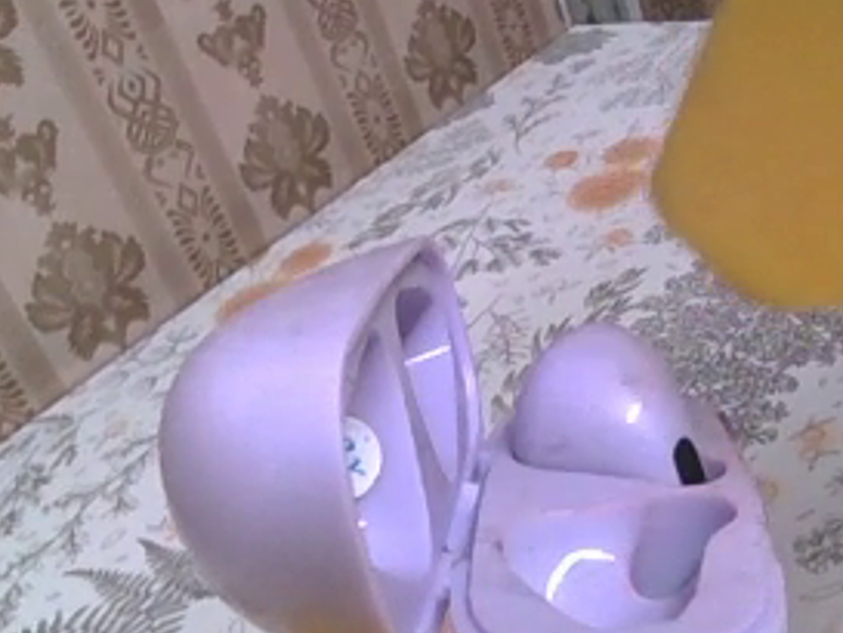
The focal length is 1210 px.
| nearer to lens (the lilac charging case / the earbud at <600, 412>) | The lilac charging case. |
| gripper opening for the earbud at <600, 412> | 1.2 cm. |
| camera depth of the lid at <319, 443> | 6.5 cm. |
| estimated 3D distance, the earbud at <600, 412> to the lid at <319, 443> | 2.8 cm. |
